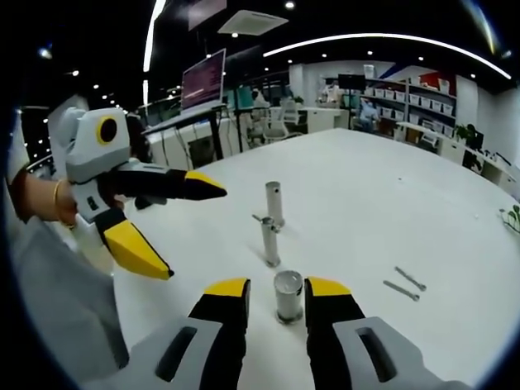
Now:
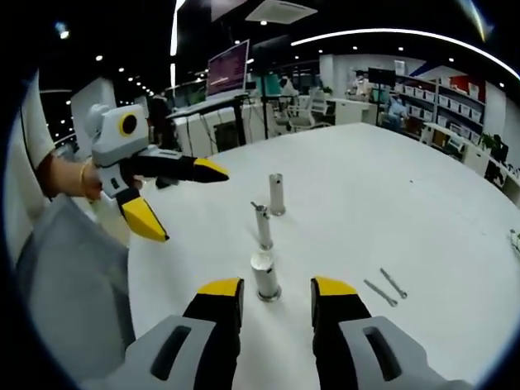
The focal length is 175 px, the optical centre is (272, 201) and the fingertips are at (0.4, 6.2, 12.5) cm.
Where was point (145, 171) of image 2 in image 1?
[127, 189]
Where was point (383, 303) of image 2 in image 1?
[406, 300]
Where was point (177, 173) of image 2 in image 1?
[164, 191]
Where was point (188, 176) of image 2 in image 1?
[177, 193]
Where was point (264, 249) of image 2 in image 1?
[271, 267]
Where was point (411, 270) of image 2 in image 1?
[422, 263]
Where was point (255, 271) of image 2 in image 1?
[279, 293]
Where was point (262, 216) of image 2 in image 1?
[270, 229]
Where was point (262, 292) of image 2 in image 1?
[282, 315]
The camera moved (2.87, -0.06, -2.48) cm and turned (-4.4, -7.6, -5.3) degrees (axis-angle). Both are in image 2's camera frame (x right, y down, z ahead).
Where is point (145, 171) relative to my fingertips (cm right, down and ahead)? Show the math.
In image 1: (127, 189)
Lens distortion: too large to triangulate
Depth by eye ≈ 18.2 cm
Right of the camera ≈ -16.6 cm
Down from the camera ≈ -4.0 cm
From the fingertips = (right, down, depth) − fingertips = (-16.6, -4.0, 18.2) − (0.4, 6.2, 12.5) = (-17.0, -10.2, 5.7) cm
Between the fingers? no
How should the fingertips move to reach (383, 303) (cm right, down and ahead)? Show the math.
In image 1: (406, 300)
Lens distortion: too large to triangulate
Depth by eye ≈ 13.9 cm
Right of the camera ≈ 12.2 cm
Down from the camera ≈ 11.2 cm
From the fingertips = (right, down, depth) − fingertips = (12.2, 11.2, 13.9) − (0.4, 6.2, 12.5) = (11.8, 5.0, 1.4) cm
Between the fingers? no
